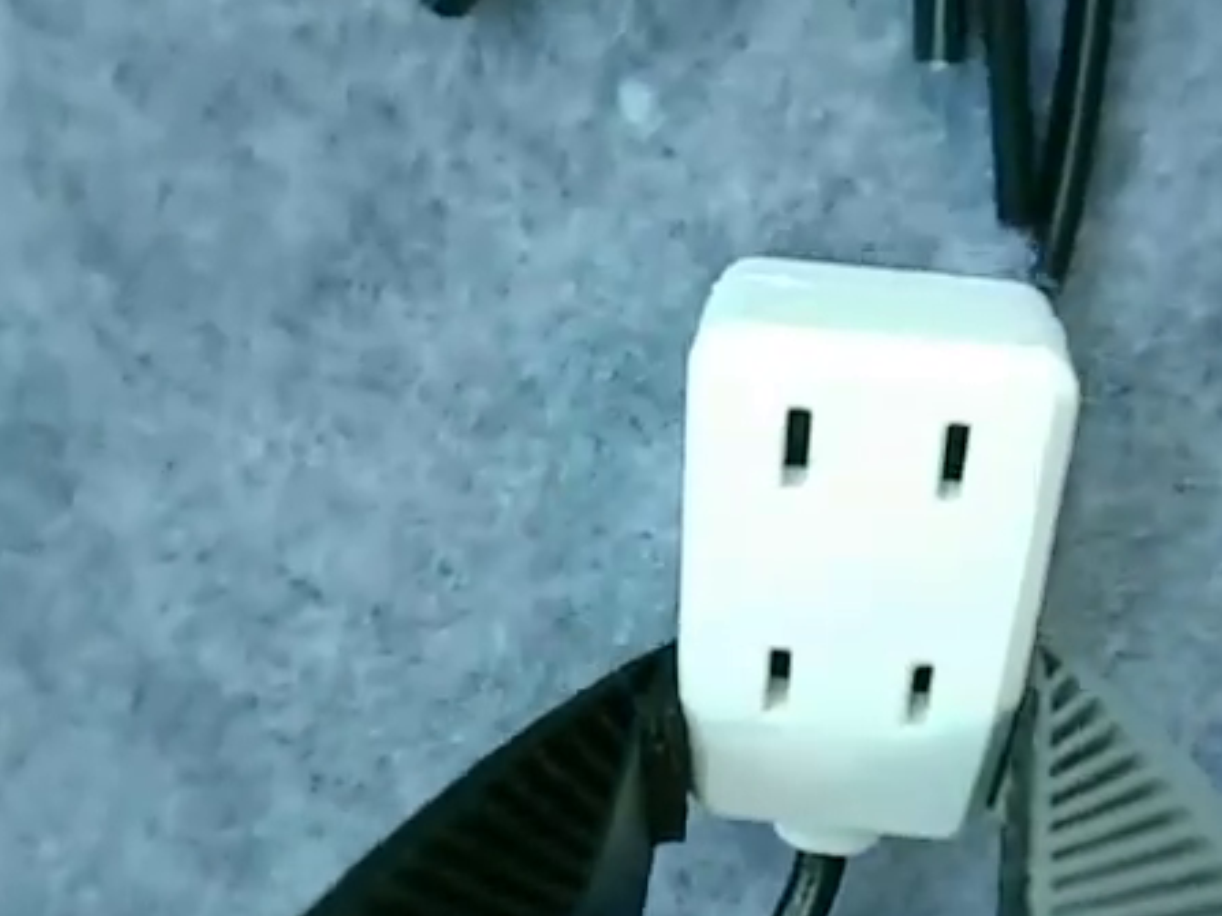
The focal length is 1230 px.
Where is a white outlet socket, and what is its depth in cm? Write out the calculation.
Pixel: (881, 545)
Edge pixels: (681, 545), (1046, 579)
Size in the image = sqrt((1046 - 681)^2 + (579 - 545)^2) = 367 px
True size ≈ 3.1 cm
Distance from the camera = focal length * true size / size in the image = 1230 * 3.1 / 367 = 10.4 cm
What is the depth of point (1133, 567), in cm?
12.6
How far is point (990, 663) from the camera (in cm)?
10.8
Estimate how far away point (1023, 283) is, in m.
0.111
